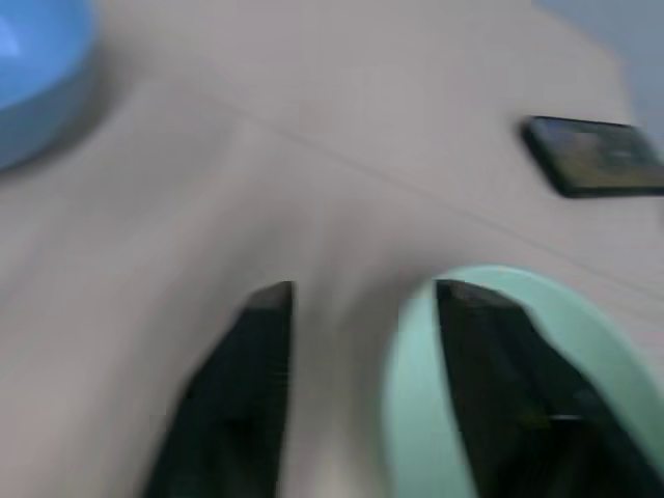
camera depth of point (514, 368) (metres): 0.065
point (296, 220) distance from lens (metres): 0.223
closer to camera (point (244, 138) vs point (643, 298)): point (244, 138)
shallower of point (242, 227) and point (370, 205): point (242, 227)
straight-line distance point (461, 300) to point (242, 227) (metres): 0.147
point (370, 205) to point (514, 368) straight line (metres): 0.191
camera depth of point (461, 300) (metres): 0.081
